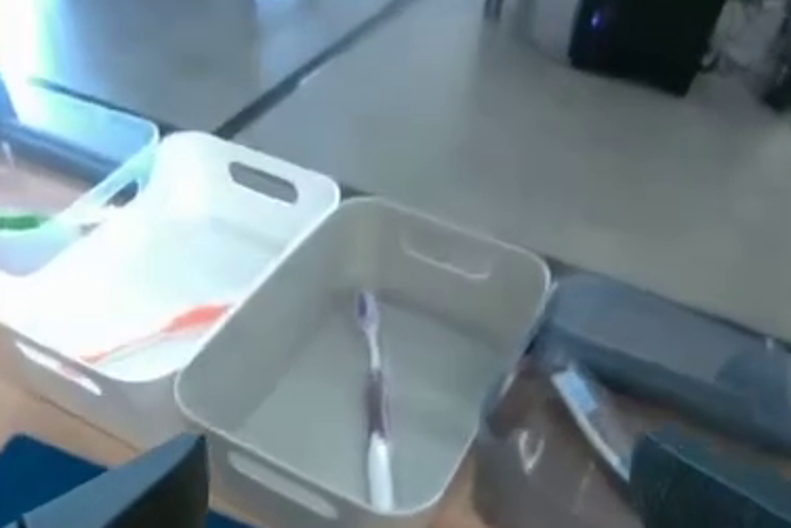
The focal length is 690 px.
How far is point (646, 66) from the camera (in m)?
2.521
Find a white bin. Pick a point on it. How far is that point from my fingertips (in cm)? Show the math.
Where the fingertips would meet: pixel (440, 468), depth: about 10.9 cm
White bin: pixel (192, 242), depth: about 50.3 cm
Forward = object depth - fingertip depth = 50.3 - 10.9 = 39.4 cm
Right of the fingertips: about -14.3 cm
Down from the fingertips: about -9.8 cm
Total distance = sqrt(forward^2 + right^2 + down^2) = sqrt(39.4^2 + (-14.3)^2 + (-9.8)^2) = 43.0 cm
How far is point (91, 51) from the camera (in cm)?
256.8
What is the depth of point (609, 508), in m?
0.377
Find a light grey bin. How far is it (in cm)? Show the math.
Location: (272, 379)
Edge pixels: (265, 525), (427, 218)
Size in the image = sqrt((427 - 265)^2 + (525 - 218)^2) = 347 px
Real size: about 20.5 cm
Depth = focal length * real size / size in the image = 690 * 20.5 / 347 = 40.8 cm
